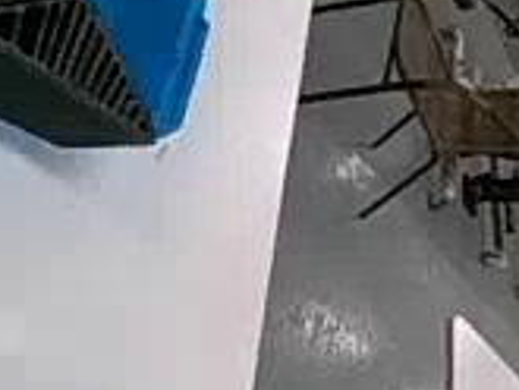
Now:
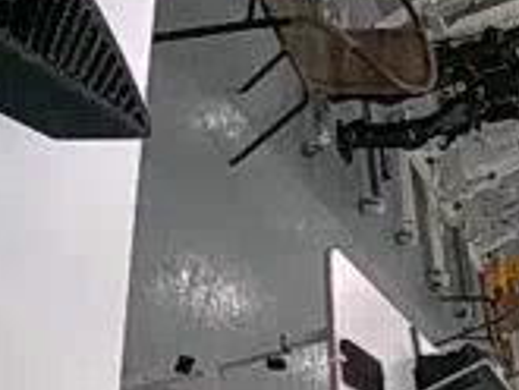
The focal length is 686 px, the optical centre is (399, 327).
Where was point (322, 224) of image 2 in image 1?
[444, 278]
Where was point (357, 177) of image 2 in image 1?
[480, 230]
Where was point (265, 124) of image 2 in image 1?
[395, 178]
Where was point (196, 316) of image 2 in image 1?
[317, 366]
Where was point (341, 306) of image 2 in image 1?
[461, 377]
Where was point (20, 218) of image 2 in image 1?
[164, 308]
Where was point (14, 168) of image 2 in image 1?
[162, 260]
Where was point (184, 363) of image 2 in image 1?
out of view
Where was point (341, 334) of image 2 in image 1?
out of view
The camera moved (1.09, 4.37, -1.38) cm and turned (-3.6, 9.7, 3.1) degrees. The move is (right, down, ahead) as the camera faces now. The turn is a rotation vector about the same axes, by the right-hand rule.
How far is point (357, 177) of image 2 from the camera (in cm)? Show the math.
Same point in image 1: (480, 230)
Lens distortion: small
With the camera's turn undone = (480, 230) rotated by (3.6, -9.7, -3.1) degrees = (357, 185)
Parallax in y = 185 - 177 = 8 px, too small to triangulate
Estimated depth: about 366.1 cm
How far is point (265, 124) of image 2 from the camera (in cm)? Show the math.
Same point in image 1: (395, 178)
Lens distortion: small
With the camera's turn undone = (395, 178) rotated by (3.6, -9.7, -3.1) degrees = (267, 133)
Parallax in y = 133 - 124 = 9 px, too small to triangulate
Estimated depth: about 274.0 cm
